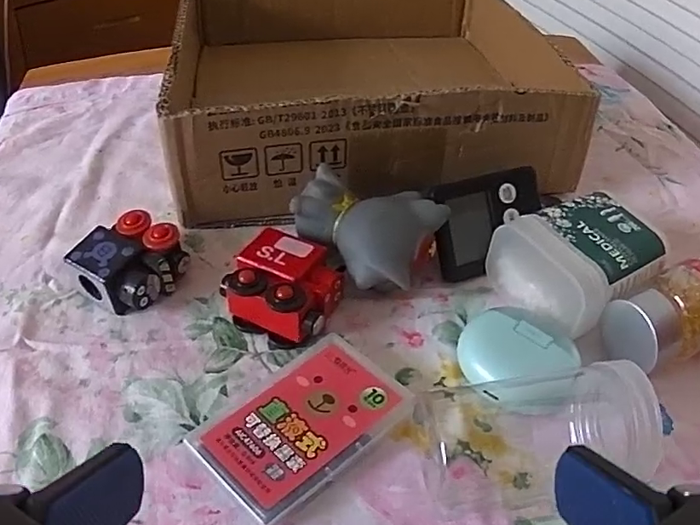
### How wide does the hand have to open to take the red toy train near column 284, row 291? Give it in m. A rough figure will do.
I'd say 0.05 metres.

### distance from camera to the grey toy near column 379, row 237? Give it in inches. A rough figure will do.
Its depth is about 12 inches.

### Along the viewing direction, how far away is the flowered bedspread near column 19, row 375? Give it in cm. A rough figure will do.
Depth: 28 centimetres.

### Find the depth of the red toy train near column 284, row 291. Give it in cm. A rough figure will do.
It's 28 centimetres away.

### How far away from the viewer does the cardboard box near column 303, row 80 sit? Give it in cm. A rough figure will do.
I'd estimate 47 centimetres.

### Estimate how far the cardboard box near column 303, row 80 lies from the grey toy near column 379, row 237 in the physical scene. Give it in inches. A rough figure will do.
It comes to 9 inches.

